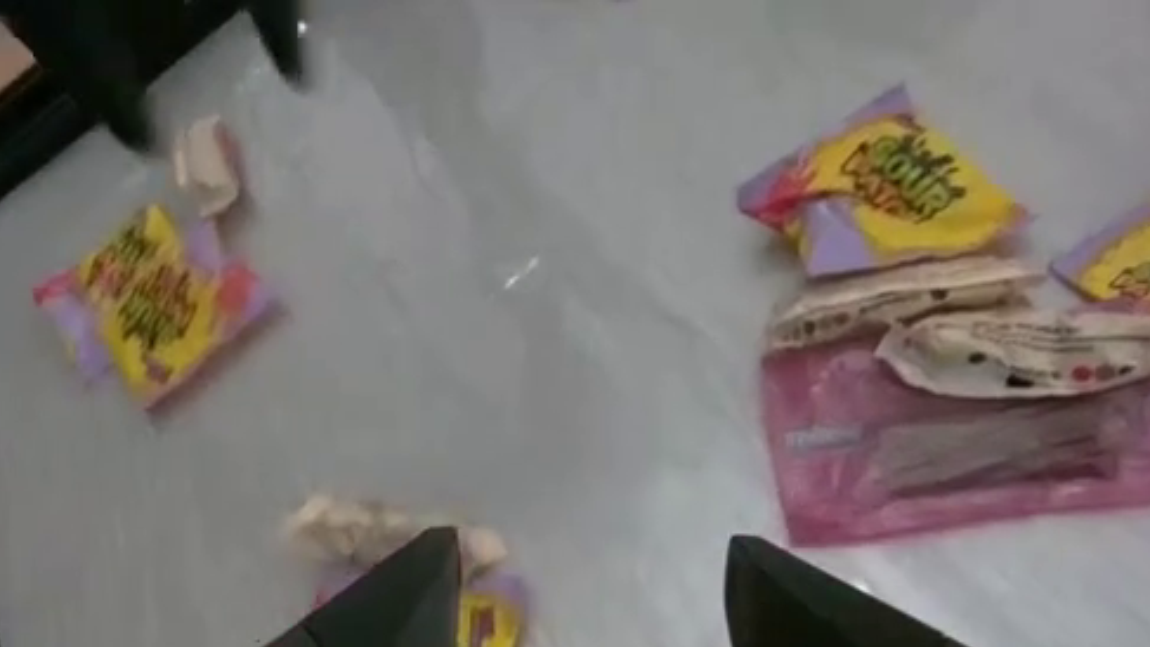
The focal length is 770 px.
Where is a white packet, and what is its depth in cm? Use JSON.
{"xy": [1000, 353], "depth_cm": 22.5}
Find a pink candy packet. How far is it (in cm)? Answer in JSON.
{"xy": [898, 461], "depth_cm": 23.3}
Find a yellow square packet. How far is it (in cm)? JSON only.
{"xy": [879, 199], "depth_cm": 26.3}
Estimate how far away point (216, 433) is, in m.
0.329
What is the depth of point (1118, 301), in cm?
23.1
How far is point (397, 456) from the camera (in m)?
0.295
